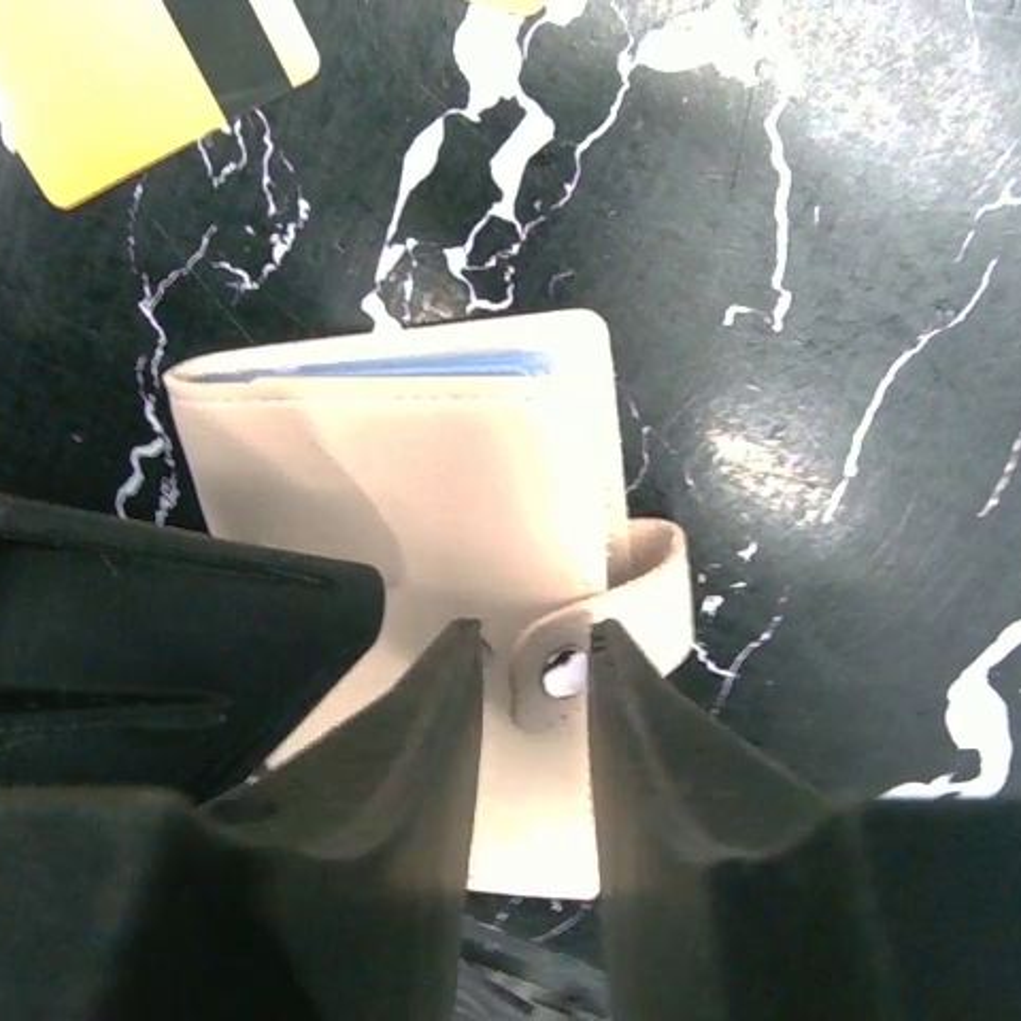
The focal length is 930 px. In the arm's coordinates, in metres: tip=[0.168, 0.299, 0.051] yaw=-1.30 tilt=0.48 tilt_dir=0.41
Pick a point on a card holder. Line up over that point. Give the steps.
Card holder: at (439, 477)
Where the gripper would land: (536, 605)
Error right in the image ≈ -0.017 m
Error up in the image ≈ 0.022 m
Image right, in the arm's axes = (cos(yaw), sin(yaw)) = (cos(-1.30), sin(-1.30)) = (0.267, -0.964)
Image up, in the arm's axes = (-sin(yaw), cos(yaw)) = (0.964, 0.267)
Move = error right * image right + error up * image up = -0.017 * (0.267, -0.964) + 0.022 * (0.964, 0.267) = (0.017, 0.022) m
Target = tip + move = (0.168, 0.299) + (0.017, 0.022) = (0.185, 0.321) m
Distance to move = sqrt(0.017^2 + 0.022^2) = 0.028 m
Lined up before moving (within 0.02 m)? 0.028 >= 0.02, so no
